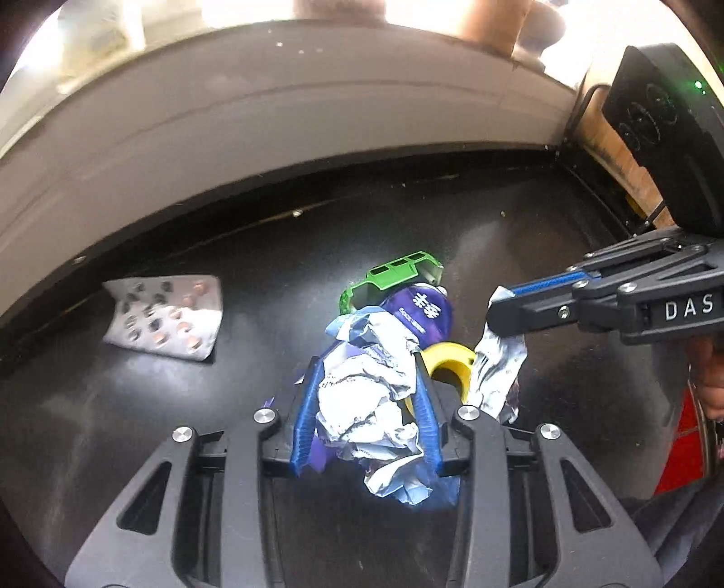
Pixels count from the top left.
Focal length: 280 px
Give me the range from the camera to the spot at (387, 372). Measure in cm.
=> 10.0 cm
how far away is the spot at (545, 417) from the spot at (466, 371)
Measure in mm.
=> 93 mm
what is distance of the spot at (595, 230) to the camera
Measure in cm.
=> 33.3 cm
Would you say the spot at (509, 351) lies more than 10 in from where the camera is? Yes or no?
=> No
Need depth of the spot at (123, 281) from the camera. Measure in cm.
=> 15.6 cm
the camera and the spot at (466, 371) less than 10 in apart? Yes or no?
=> Yes
